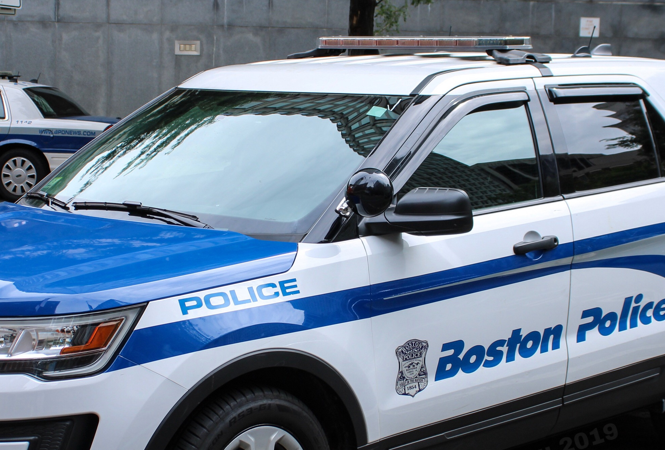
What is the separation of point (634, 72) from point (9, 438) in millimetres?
3541

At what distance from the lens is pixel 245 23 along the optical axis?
26906 mm

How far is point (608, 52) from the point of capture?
643 cm

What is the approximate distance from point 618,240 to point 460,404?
1.14 metres

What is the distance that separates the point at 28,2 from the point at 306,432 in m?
25.4

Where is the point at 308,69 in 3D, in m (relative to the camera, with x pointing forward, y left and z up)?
(5.39, 0.10, 0.67)

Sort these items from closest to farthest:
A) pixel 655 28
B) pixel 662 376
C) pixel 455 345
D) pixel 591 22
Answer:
pixel 455 345 → pixel 662 376 → pixel 591 22 → pixel 655 28

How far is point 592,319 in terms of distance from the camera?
17.3 ft

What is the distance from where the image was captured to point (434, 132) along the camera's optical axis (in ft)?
15.8

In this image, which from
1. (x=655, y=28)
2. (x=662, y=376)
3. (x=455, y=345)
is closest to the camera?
(x=455, y=345)

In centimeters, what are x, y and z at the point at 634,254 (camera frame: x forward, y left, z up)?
(545, -129, -13)

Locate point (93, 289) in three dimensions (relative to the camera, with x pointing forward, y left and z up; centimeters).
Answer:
(369, 71, -19)

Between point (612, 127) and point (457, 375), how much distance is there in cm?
155

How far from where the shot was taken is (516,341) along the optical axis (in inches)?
194

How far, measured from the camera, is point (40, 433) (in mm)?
3561

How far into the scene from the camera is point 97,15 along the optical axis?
2767cm

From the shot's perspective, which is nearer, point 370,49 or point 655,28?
point 370,49

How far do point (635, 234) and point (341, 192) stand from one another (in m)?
1.61

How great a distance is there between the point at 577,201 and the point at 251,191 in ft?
4.70

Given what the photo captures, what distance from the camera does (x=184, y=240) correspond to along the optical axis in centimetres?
424

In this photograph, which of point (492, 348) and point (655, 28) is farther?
point (655, 28)

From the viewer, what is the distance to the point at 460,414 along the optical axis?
474 centimetres
